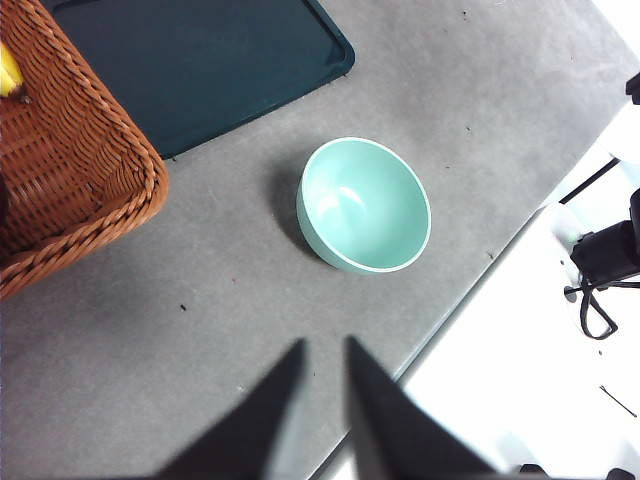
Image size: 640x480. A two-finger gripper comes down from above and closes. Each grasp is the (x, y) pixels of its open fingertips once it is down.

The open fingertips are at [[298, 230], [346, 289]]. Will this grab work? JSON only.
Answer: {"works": false, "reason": "finger_hits_object"}

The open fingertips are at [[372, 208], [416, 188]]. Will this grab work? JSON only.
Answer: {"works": true}

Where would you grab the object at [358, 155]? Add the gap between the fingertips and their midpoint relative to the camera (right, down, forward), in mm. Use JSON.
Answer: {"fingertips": [[347, 216], [392, 305]], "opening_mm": 85, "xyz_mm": [36, 17, 384]}

